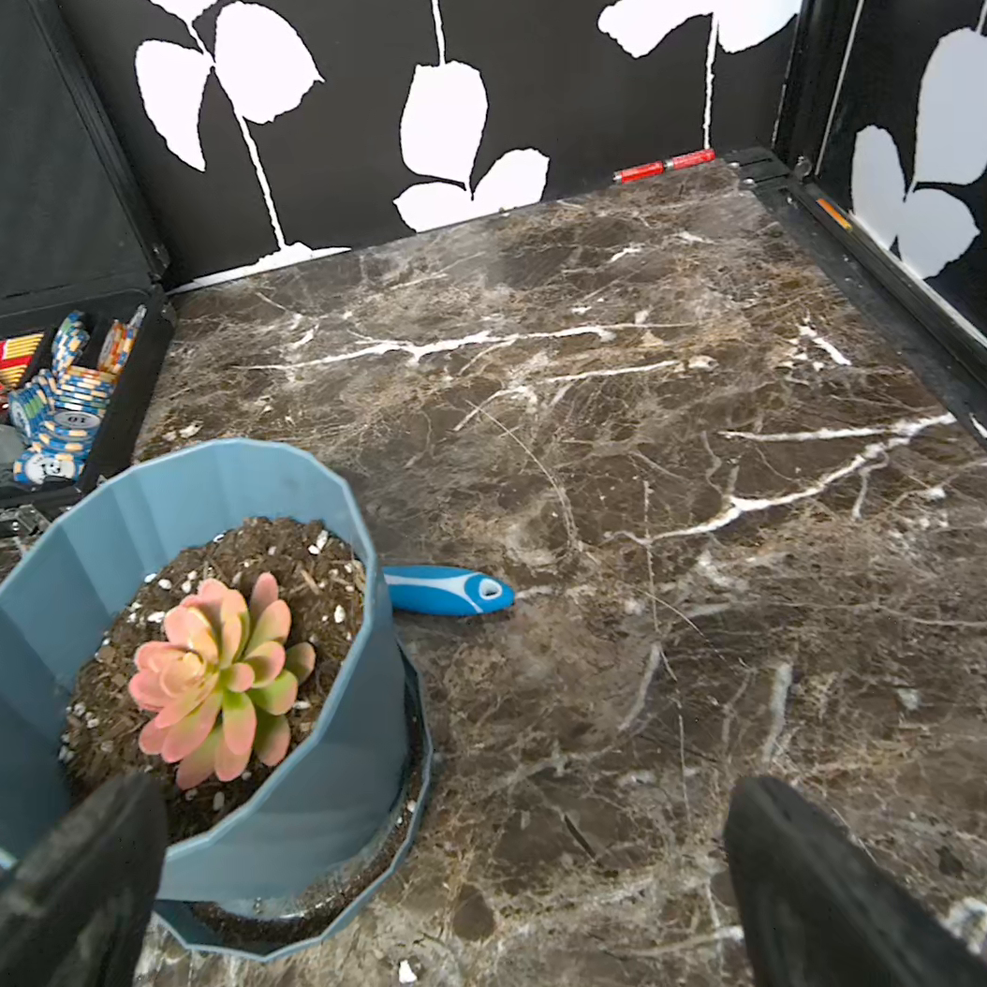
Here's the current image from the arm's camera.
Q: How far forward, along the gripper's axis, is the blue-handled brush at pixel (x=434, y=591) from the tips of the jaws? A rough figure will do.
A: 19 cm
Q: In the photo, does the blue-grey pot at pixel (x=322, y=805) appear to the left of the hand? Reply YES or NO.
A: YES
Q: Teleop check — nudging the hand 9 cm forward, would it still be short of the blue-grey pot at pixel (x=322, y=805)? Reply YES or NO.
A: NO
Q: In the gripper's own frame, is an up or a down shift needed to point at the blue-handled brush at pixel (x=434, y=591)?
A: down
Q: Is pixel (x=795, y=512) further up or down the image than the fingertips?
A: up
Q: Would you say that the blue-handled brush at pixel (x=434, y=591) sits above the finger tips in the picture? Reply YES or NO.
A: YES
